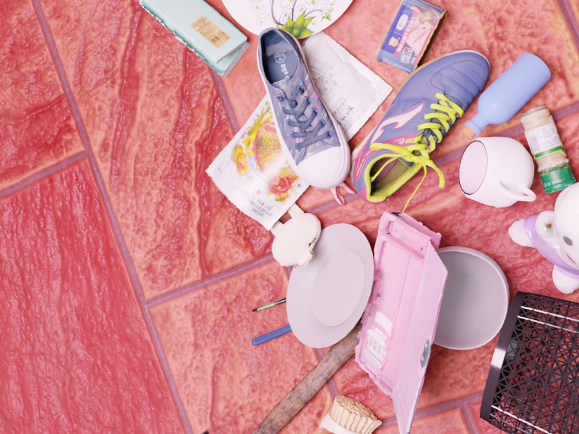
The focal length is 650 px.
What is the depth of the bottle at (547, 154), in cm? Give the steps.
Opposite edges: (532, 108), (561, 189)
Physical span across the view ≈ 11.1 cm
Span in the image = √((561 − 532)² + (189 − 108)²) = 86 px
Distance = focal length × physical span ÷ span in the image = 650 × 11.1 ÷ 86 = 83.9 cm
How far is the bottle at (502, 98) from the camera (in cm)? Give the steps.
Opposite edges: (472, 130), (542, 60)
Physical span across the view ≈ 12.6 cm
Span in the image = √((542 − 472)² + (130 − 60)²) = 99 px
Distance = focal length × physical span ÷ span in the image = 650 × 12.6 ÷ 99 = 82.7 cm
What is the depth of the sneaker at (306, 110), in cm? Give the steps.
Opposite edges: (262, 31), (339, 186)
Physical span across the view ≈ 23.1 cm
Span in the image = √((339 − 262)² + (186 − 31)²) = 173 px
Distance = focal length × physical span ÷ span in the image = 650 × 23.1 ÷ 173 = 86.8 cm
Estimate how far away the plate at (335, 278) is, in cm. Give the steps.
Opposite edges: (330, 225), (330, 346)
Physical span across the view ≈ 16.6 cm
Span in the image = 346 − 225 = 121 px
Distance = focal length × physical span ÷ span in the image = 650 × 16.6 ÷ 121 = 89.2 cm
